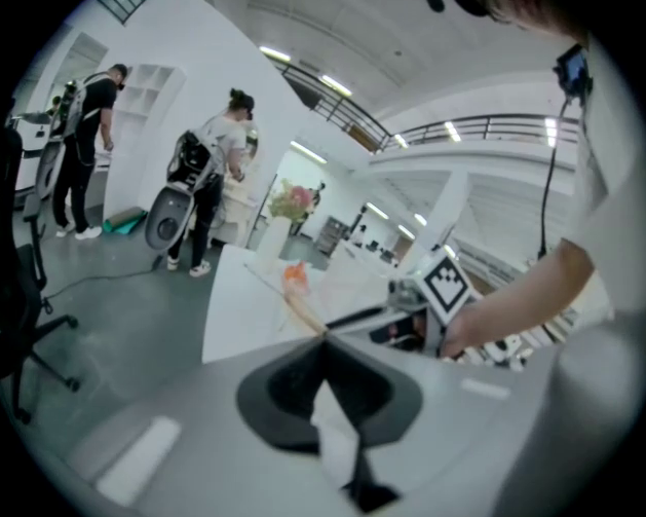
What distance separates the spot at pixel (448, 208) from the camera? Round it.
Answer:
Roughly 146 centimetres
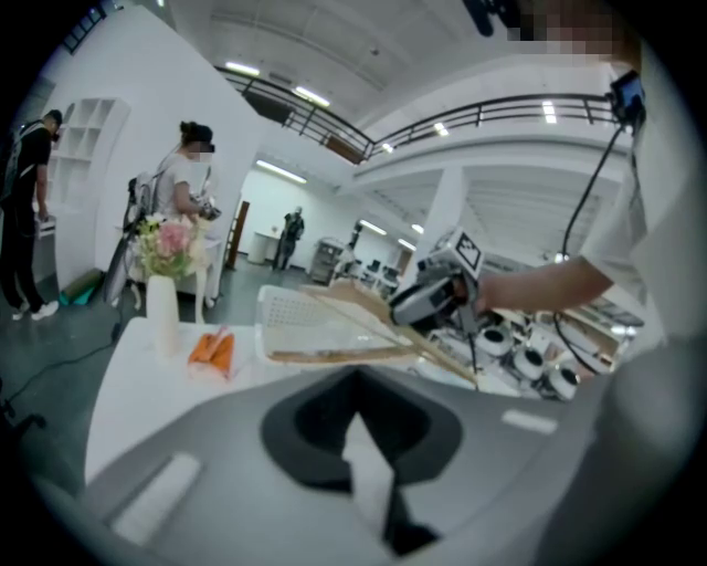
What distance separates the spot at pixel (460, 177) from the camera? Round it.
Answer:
Roughly 132 centimetres
